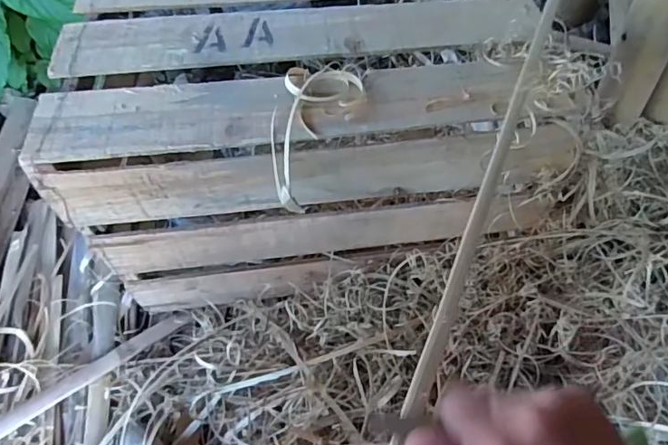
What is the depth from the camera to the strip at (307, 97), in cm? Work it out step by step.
Opposite edges: (357, 70), (282, 207)
Actual size parallel to the image plane ≈ 16.5 cm
Apparent size = √((357 - 282)² + (207 - 70)²) = 156 px
Focal length ≈ 510 px
Depth = focal length × actual size / apparent size = 510 × 16.5 / 156 = 53.9 cm
